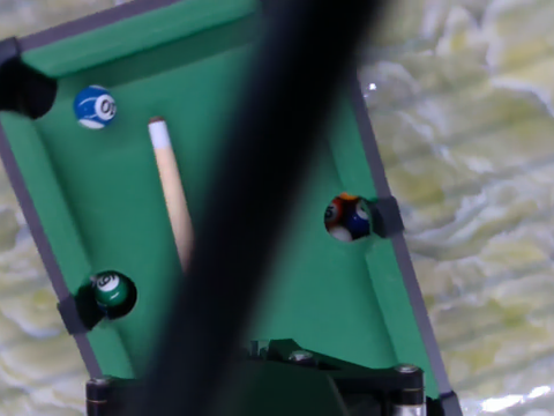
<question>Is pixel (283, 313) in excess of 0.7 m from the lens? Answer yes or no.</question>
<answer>no</answer>
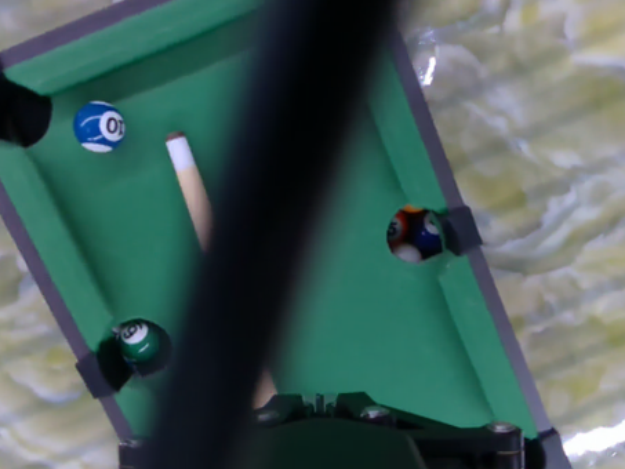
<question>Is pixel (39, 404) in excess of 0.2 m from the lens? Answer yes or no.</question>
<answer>yes</answer>
